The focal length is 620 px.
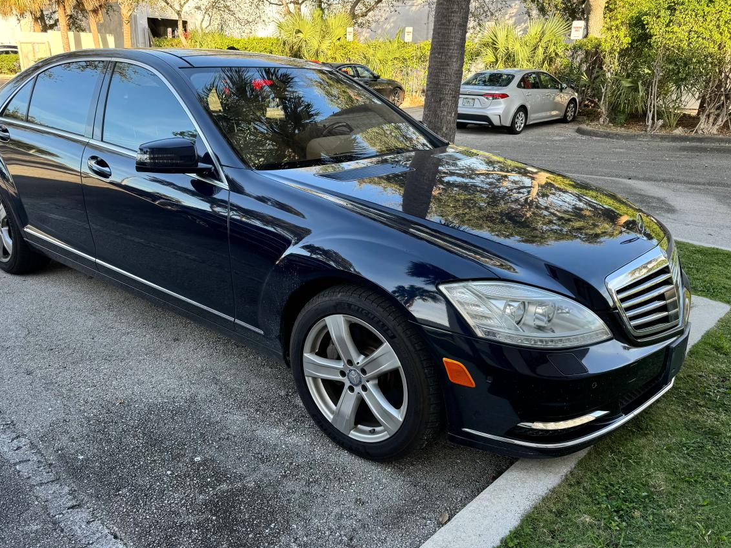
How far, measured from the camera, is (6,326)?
155 inches

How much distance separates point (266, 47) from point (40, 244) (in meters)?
25.5

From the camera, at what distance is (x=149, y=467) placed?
2.63 meters

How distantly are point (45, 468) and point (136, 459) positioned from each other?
14.5 inches

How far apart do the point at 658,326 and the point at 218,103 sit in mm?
2344

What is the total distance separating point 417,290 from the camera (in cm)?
234

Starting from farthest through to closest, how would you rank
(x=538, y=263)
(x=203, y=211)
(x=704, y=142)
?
(x=704, y=142) → (x=203, y=211) → (x=538, y=263)

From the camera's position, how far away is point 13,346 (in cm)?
367

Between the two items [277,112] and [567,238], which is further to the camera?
[277,112]

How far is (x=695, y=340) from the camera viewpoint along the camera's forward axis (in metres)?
3.71

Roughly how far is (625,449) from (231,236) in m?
2.01

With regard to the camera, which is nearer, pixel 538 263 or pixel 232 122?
pixel 538 263

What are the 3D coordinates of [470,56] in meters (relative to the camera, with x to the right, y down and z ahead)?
(3.37, -6.99, 20.12)

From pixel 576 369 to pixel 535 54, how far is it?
1726cm

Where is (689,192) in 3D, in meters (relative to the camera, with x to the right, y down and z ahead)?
(4.33, -1.09, 8.42)

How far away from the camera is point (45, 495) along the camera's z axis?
2.44 m

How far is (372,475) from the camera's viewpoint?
104 inches

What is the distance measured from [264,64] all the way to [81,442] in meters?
2.31

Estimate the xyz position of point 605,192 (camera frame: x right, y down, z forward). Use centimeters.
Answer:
(131, -45, 342)

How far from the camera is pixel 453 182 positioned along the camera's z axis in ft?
10.2

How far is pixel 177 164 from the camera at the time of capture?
2937mm

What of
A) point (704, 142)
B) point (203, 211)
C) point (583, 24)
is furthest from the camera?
point (583, 24)

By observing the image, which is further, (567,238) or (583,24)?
(583,24)
